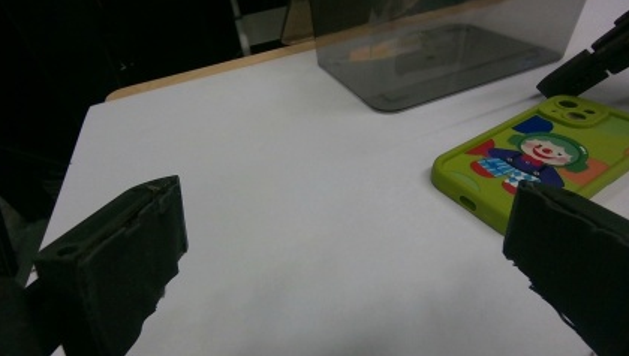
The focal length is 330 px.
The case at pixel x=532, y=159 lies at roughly 21 cm from the camera.
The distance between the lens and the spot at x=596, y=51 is 25 cm.
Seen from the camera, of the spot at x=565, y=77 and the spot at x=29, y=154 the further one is the spot at x=29, y=154.
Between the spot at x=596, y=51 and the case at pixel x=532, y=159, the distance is 12 cm.
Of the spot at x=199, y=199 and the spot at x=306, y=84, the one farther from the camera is the spot at x=306, y=84.
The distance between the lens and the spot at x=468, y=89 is 31 cm.
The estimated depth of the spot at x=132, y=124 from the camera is 34 cm.
